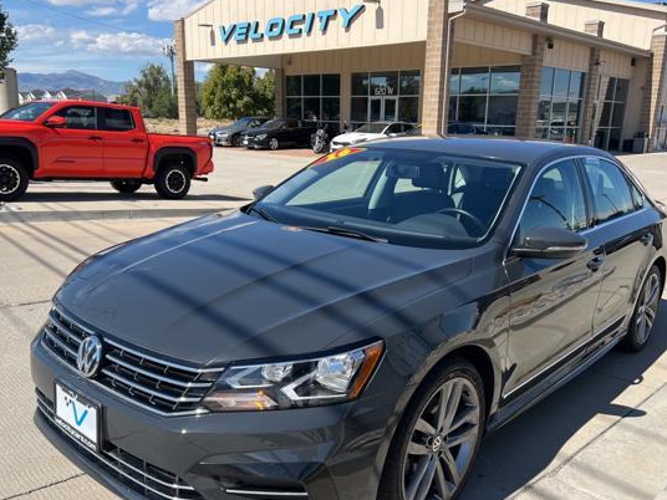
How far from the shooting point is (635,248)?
4421 mm

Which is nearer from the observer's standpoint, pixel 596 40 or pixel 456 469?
pixel 456 469

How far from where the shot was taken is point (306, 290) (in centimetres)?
254

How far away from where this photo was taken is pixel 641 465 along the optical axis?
3.32 metres

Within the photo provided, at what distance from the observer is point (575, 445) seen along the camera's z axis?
3493 mm

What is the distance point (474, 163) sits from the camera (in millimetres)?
3631

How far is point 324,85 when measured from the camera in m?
31.7

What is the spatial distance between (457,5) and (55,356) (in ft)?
59.1

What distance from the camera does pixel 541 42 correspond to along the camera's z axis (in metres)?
22.7

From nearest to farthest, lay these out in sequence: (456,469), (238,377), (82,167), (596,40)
(238,377) → (456,469) → (82,167) → (596,40)

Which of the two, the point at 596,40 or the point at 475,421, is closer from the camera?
the point at 475,421

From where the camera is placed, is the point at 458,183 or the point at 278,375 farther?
the point at 458,183

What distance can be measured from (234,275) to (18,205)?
853 cm

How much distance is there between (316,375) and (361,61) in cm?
2918

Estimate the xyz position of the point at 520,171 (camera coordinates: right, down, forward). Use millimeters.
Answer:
(1034, -436, 3465)

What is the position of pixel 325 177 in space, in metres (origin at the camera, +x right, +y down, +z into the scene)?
(-0.05, -0.48, 4.16)

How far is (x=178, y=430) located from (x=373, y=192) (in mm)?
2158

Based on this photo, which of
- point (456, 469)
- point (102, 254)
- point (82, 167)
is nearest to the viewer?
point (456, 469)

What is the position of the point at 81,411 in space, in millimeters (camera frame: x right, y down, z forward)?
(-979, 627, 2450)

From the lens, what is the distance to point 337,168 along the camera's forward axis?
420cm

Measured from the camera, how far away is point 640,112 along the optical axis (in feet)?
107

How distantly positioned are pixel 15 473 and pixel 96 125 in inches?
359

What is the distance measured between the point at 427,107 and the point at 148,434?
62.0ft
